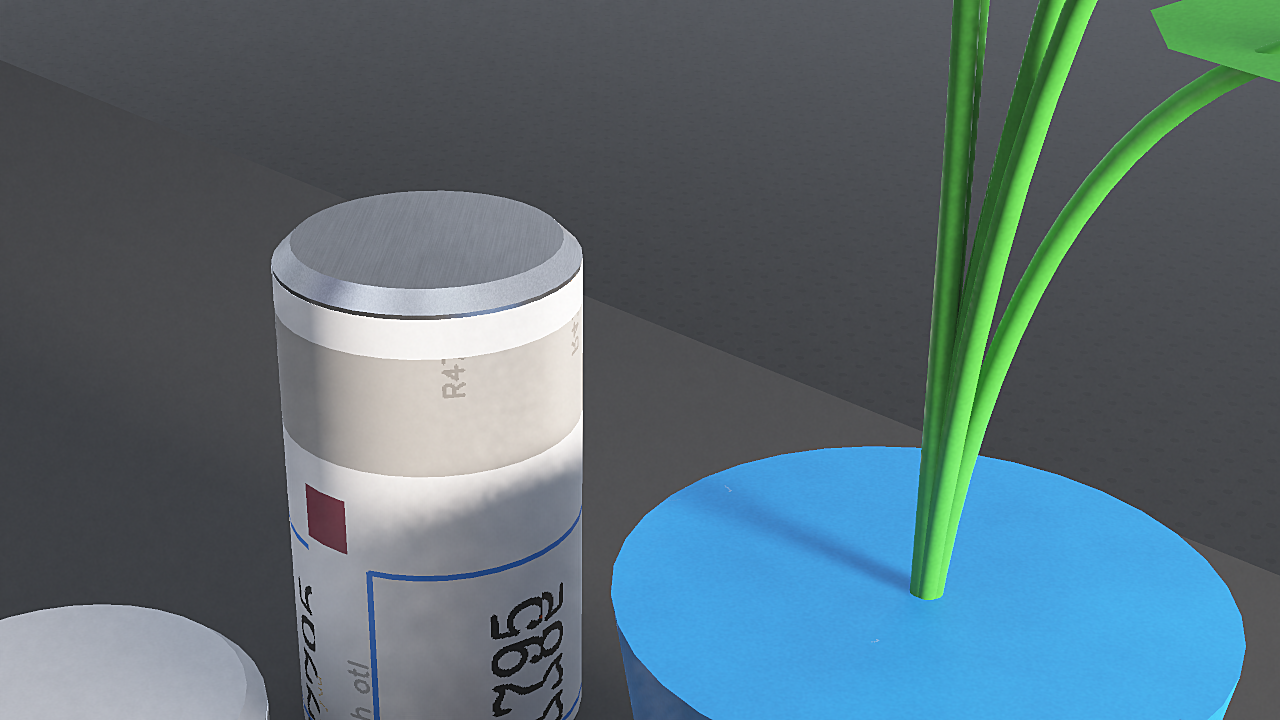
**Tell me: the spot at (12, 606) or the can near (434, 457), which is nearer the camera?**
the can near (434, 457)

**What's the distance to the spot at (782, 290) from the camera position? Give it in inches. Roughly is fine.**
114 inches

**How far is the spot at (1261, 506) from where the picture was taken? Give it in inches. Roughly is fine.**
90 inches

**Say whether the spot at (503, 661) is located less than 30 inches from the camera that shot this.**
yes

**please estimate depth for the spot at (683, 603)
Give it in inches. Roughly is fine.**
12 inches

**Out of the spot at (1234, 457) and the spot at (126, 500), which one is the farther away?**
the spot at (1234, 457)

